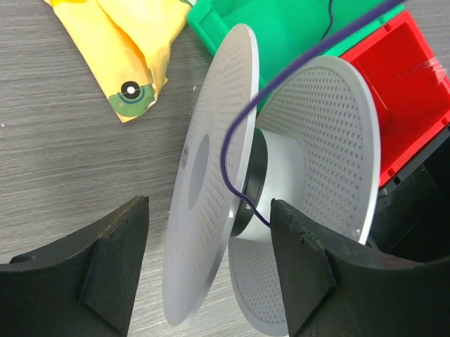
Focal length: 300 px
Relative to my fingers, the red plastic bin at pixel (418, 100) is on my right.
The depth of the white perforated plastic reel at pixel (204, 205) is 0.166 meters.
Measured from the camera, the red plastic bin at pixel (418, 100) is 0.341 meters away.
